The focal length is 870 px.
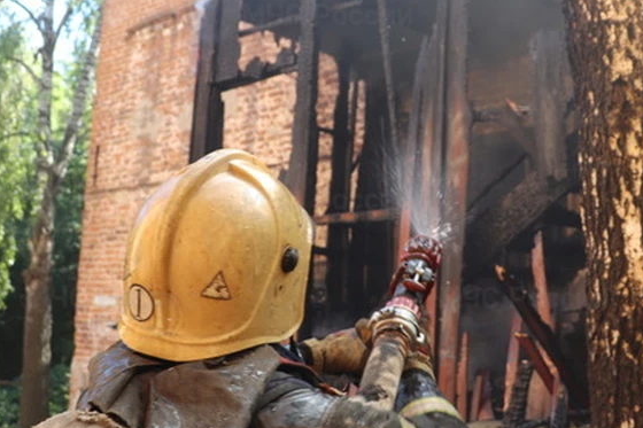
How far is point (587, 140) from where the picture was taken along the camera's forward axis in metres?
2.45

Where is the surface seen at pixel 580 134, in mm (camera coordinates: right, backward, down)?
(766, -2529, -234)

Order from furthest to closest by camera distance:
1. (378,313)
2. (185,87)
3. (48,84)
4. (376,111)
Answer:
(48,84) → (185,87) → (376,111) → (378,313)

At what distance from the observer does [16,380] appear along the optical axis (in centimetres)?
1987

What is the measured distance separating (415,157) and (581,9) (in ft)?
13.4

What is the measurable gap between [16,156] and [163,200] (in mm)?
14527

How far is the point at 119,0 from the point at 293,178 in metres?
7.66

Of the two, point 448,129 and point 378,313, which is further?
point 448,129

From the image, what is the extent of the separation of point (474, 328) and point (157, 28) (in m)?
7.29

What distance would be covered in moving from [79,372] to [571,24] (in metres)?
11.1

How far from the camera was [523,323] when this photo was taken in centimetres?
620

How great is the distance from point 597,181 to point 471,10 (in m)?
5.60

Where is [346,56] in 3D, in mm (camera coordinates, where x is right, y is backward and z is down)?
(246, -8575, -1567)

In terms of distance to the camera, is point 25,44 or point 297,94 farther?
point 25,44

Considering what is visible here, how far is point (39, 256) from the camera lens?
14359 mm

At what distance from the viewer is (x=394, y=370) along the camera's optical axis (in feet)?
6.76

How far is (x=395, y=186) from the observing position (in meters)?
7.96

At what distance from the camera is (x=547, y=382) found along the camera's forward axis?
18.7ft

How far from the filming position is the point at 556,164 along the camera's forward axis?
5.82 m

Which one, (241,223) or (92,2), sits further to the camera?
(92,2)

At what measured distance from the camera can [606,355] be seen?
2.34 m

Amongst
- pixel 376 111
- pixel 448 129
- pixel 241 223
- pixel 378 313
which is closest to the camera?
pixel 241 223

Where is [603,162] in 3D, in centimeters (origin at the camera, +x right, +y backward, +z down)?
(79, -238, -14)
